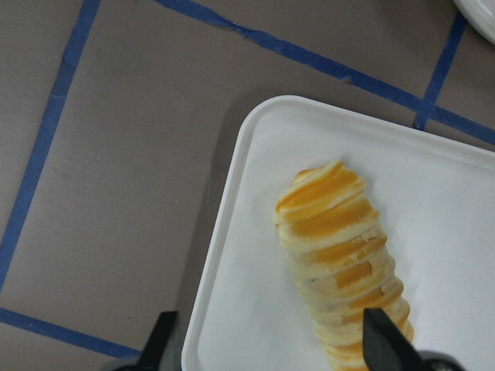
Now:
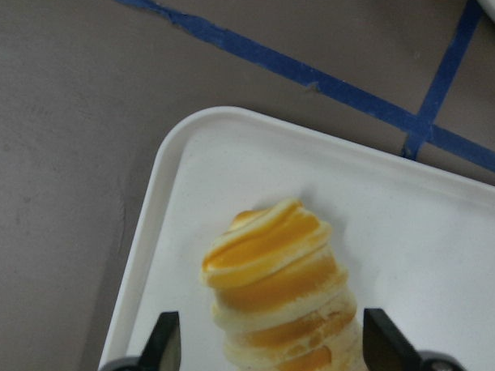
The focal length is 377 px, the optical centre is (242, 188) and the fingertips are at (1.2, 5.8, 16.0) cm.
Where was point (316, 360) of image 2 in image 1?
[361, 272]
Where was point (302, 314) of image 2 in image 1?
[351, 237]
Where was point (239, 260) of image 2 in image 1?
[305, 201]
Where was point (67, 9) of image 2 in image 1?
[171, 29]
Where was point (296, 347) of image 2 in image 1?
[348, 260]
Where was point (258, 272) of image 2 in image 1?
[319, 208]
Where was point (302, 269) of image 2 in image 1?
[349, 206]
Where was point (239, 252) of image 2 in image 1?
[305, 195]
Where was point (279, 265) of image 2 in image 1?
[333, 203]
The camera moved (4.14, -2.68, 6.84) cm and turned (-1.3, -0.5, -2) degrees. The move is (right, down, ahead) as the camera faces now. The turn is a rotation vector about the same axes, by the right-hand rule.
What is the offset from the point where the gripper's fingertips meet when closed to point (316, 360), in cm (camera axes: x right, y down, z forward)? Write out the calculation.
Same point in image 1: (361, 272)
Lens distortion: small
With the camera's turn undone = (361, 272) rotated by (1.3, 0.5, 2) degrees = (361, 267)
Parallax in y = 267 − 360 = -93 px
Pixels from centre = 267 − 188 = 79 px
Depth = (focal length × move down − pixels from centre × move ahead) ÷ parallax = (377 × (-2.68) − 79 × 6.84) ÷ (-93) = (-1010.36 − 540.36) ÷ (-93) = -1550.72 ÷ (-93) = 16.7 cm
Right of the camera = (x − centre x) × depth ÷ focal length = (316 − 242) × 16.7 ÷ 377 = 3.3 cm
Down from the camera = (y − centre y) × depth ÷ focal length = (360 − 188) × 16.7 ÷ 377 = 7.6 cm
From the fingertips = (right, down, depth) − fingertips = (3.3, 7.6, 16.7) − (1.2, 5.8, 16.0) = (2.1, 1.8, 0.7) cm
Between the fingers? no
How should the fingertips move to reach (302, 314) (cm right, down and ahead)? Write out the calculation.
Same point in image 1: (351, 237)
Lens distortion: small
With the camera's turn undone = (351, 237) rotated by (1.3, 0.5, 2) degrees = (353, 232)
Parallax in y = 232 − 314 = -82 px
Pixels from centre = 232 − 188 = 44 px
Depth = (focal length × move down − pixels from centre × move ahead) ÷ parallax = (377 × (-2.68) − 44 × 6.84) ÷ (-82) = (-1010.36 − 300.96) ÷ (-82) = -1311.32 ÷ (-82) = 16.0 cm
Right of the camera = (x − centre x) × depth ÷ focal length = (302 − 242) × 16.0 ÷ 377 = 2.5 cm
Down from the camera = (y − centre y) × depth ÷ focal length = (314 − 188) × 16.0 ÷ 377 = 5.3 cm
From the fingertips = (right, down, depth) − fingertips = (2.5, 5.3, 16.0) − (1.2, 5.8, 16.0) = (1.3, -0.5, 0.0) cm
Between the fingers? yes
